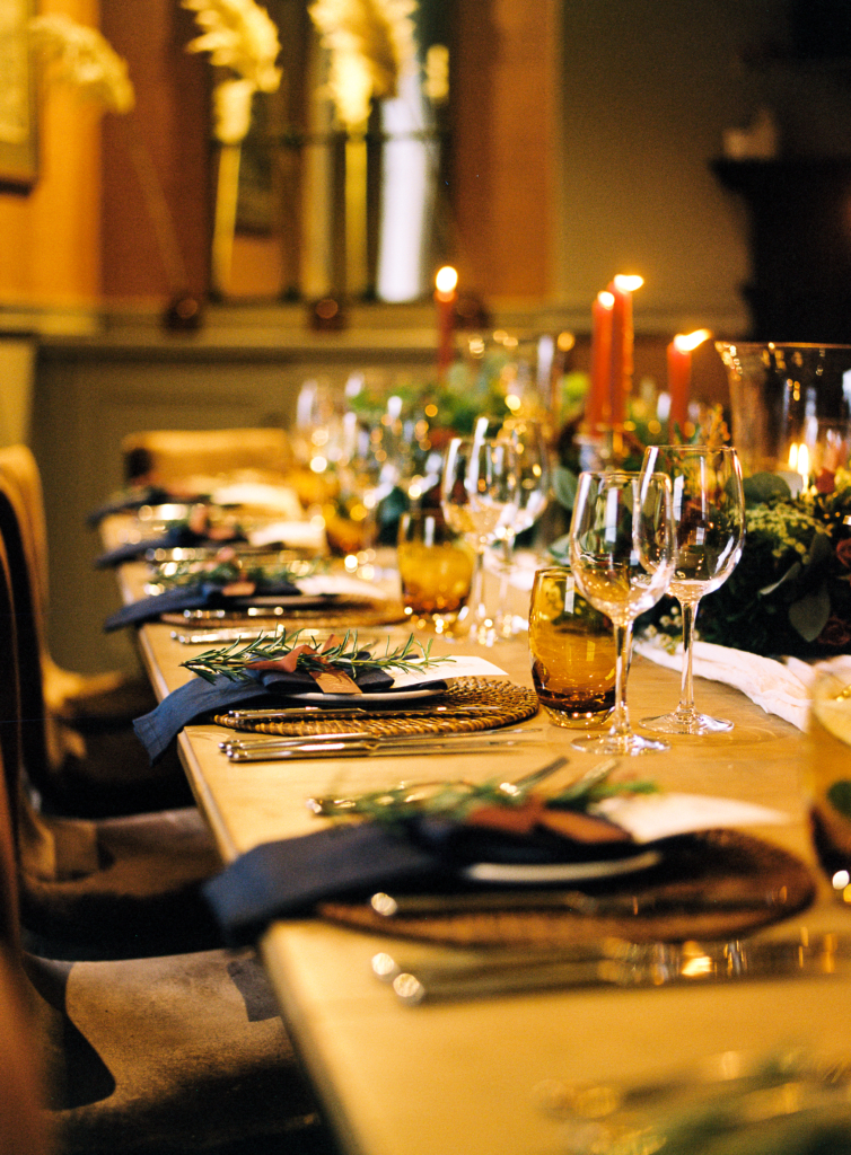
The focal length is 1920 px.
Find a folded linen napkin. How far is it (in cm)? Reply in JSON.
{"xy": [439, 855], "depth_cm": 116.8}
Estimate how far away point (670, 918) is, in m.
1.141
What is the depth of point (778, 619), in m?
1.854
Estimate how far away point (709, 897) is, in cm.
116.3
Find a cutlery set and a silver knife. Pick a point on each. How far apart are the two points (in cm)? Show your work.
Cutlery set: pixel (371, 743), depth ≈ 150.0 cm
Silver knife: pixel (568, 901), depth ≈ 115.0 cm
Offset in the image plane ≈ 14.3 cm
Depth offset = 150.0 - 115.0 = 35.0 cm
Distance = sqrt(offset in the image plane^2 + depth offset^2) = sqrt(14.3^2 + 35.0^2) = 37.8 cm
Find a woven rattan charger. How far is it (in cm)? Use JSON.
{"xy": [456, 694], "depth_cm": 168.0}
